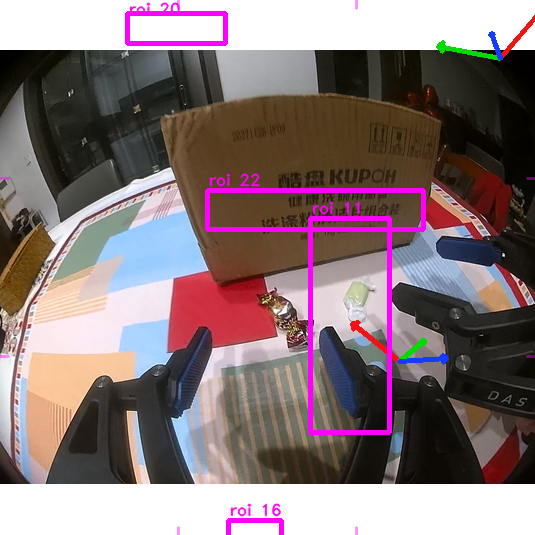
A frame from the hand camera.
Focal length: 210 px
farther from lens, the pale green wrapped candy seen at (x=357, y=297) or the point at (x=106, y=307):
The point at (x=106, y=307)
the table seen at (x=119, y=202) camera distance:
43.4 centimetres
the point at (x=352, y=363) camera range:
7.9 centimetres
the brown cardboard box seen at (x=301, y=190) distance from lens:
13.9 centimetres
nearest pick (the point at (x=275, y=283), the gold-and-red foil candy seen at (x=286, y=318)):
The gold-and-red foil candy seen at (x=286, y=318)
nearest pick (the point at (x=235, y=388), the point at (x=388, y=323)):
The point at (x=235, y=388)
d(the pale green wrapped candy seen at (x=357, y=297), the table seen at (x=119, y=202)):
58.1 centimetres
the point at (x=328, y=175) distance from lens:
13.4 centimetres
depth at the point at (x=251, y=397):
12.5 centimetres
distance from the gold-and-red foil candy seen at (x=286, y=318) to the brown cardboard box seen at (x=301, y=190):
9.4 centimetres
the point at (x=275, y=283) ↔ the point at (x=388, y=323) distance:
11.0 centimetres
